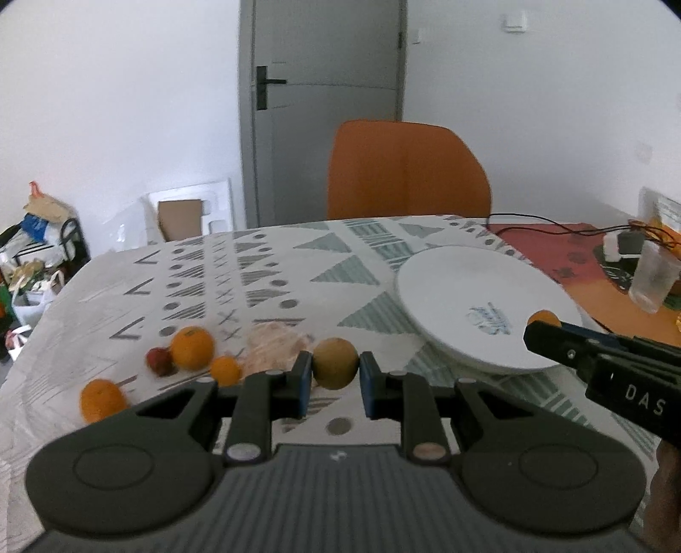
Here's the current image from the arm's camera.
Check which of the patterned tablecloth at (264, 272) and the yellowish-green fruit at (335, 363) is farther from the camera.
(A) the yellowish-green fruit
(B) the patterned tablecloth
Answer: (B)
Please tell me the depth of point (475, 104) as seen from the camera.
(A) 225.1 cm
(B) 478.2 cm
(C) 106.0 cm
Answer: (C)
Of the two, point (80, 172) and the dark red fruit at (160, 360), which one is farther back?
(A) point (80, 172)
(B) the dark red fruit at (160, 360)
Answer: (A)
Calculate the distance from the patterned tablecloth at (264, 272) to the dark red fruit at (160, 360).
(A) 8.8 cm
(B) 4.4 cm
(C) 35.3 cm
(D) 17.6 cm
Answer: (D)
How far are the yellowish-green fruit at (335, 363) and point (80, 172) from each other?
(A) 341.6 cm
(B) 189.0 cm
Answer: (B)
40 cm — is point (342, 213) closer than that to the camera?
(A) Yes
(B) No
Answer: (B)
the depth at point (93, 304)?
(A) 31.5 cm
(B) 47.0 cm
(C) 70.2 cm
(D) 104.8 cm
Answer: (A)
